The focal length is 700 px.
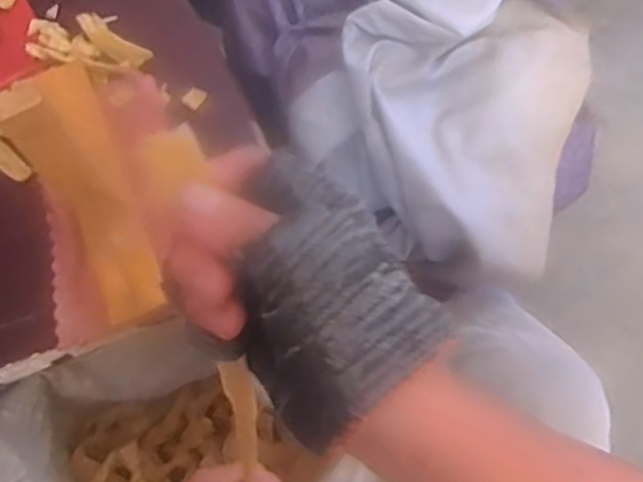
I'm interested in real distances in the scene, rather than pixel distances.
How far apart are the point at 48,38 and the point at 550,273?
0.748 meters

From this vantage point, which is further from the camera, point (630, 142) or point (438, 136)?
point (630, 142)

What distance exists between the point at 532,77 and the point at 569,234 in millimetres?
369

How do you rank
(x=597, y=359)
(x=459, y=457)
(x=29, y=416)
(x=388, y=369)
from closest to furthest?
(x=388, y=369) < (x=459, y=457) < (x=29, y=416) < (x=597, y=359)

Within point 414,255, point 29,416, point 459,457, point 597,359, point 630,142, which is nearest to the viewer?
point 459,457

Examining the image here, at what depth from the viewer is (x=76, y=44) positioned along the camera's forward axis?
2.162 ft

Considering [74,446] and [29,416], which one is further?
[74,446]

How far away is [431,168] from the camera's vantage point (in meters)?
0.705

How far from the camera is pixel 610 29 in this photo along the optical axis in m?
1.195

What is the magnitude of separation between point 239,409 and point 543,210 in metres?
0.480

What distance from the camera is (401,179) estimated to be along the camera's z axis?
27.39 inches

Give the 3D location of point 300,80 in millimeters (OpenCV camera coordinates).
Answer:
(-23, -174, 746)

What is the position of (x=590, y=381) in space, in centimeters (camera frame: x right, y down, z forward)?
(21.2, 11.0, 56.0)

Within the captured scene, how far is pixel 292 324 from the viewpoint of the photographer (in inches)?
9.17

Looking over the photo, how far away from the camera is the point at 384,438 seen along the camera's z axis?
0.296 metres

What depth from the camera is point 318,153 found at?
0.719 meters

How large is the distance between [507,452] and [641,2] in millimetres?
1152

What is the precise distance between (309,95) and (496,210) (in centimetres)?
22.7

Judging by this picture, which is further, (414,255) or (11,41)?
(414,255)

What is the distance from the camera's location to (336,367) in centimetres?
23.0

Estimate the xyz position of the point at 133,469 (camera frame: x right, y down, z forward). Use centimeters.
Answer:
(-17.6, 21.3, 67.0)

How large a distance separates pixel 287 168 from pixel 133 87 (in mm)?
431

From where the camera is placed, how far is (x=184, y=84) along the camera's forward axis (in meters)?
0.628
